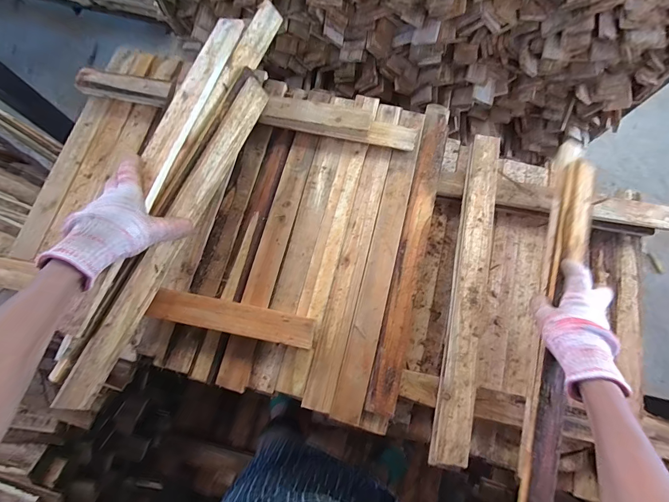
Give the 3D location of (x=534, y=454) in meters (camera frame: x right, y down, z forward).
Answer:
(0.245, 0.249, 0.416)

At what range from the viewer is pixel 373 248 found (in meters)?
0.52

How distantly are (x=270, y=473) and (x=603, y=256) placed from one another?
2.230ft

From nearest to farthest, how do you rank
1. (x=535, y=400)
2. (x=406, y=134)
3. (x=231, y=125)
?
(x=535, y=400) < (x=231, y=125) < (x=406, y=134)

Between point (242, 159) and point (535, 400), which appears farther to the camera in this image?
point (242, 159)

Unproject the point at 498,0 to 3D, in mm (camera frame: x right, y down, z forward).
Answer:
(456, -697, 948)

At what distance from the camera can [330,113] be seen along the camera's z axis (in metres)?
0.55

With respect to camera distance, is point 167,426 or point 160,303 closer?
point 160,303

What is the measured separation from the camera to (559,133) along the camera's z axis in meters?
1.35

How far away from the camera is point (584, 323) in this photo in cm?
39.7

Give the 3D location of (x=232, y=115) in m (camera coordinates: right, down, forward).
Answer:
(-0.149, -0.198, 0.497)

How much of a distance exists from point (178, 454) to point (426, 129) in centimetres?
138.8

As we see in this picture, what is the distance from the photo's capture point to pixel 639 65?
1.09 m

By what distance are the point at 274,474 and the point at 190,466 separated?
0.89m

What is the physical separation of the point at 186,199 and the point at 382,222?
11.21 inches

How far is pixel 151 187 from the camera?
0.44 m

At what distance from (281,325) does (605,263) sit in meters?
0.54

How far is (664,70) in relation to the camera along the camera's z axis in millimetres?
1074

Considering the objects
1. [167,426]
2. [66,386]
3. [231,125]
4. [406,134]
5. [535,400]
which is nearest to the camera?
[66,386]

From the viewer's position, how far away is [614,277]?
1.852 feet

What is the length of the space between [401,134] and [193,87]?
32.3 cm

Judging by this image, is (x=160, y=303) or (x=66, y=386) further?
(x=160, y=303)

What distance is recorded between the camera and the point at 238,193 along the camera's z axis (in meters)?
0.55
